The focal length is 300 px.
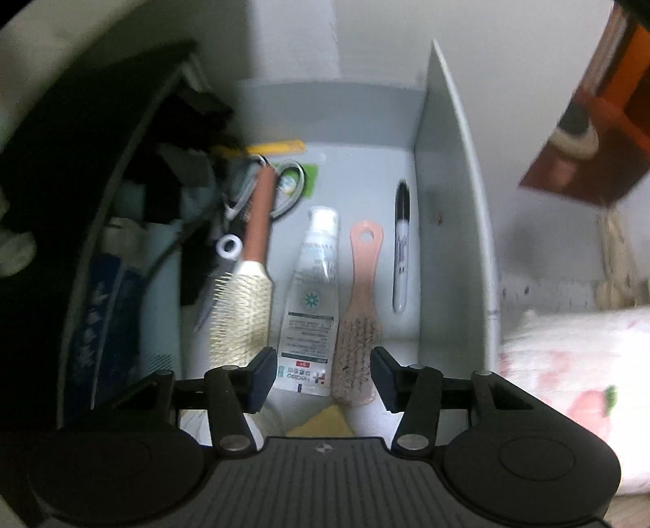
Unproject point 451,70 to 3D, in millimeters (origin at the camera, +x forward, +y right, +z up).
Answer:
(220, 121, 204)

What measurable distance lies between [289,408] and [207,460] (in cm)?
18.4

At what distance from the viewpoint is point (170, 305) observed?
0.217m

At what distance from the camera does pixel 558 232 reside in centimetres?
44.7

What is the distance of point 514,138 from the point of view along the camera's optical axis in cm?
28.1

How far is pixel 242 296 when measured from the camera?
0.241 metres

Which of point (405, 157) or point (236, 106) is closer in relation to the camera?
point (236, 106)

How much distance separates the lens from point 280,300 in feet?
0.843

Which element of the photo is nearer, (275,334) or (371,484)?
(371,484)

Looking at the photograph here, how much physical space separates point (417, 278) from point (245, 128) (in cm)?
22.6

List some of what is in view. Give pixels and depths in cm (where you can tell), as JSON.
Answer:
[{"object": "black marker", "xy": [401, 244], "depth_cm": 24.5}, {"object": "open grey drawer", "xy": [447, 244]}, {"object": "white tube", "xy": [313, 293], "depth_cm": 24.6}, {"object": "blue box", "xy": [98, 325]}, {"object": "pink scrub brush", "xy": [360, 325], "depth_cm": 23.7}, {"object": "round hairbrush", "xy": [248, 293], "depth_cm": 24.1}]

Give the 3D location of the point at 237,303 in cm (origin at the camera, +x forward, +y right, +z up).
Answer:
(24.0, -7.2, -1.8)

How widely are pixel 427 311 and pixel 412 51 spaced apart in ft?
0.773

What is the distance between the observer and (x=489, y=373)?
9.1 centimetres

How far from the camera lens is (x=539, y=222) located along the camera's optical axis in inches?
17.63

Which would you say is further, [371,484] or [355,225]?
[355,225]

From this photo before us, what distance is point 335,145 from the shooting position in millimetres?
301

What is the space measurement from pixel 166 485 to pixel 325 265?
0.712 ft
